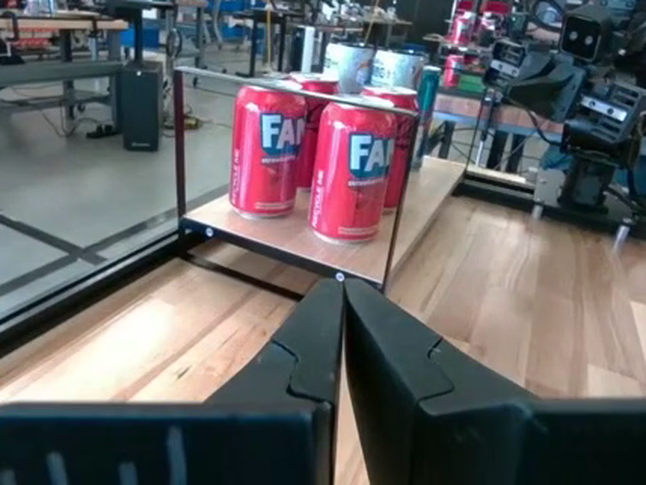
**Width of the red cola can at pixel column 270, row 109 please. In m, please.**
0.061m.

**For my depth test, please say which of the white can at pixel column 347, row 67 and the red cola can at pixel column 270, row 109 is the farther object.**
The white can.

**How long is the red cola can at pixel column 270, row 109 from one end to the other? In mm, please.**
117mm.

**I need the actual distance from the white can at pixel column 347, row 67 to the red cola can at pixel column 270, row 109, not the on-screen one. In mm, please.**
188mm.

